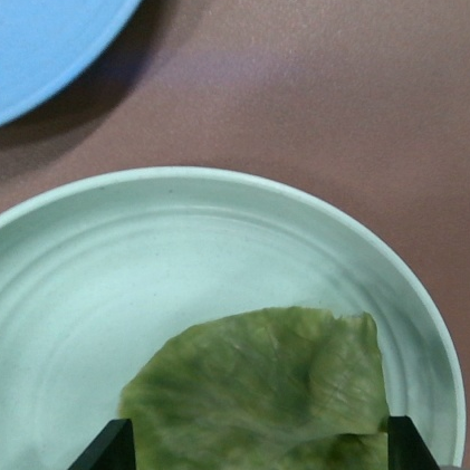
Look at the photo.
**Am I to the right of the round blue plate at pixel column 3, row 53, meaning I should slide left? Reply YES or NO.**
YES

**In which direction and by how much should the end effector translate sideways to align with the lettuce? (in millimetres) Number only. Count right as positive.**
-1

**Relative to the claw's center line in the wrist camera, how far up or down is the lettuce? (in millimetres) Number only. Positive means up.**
+11

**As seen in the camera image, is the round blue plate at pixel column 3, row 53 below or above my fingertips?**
above

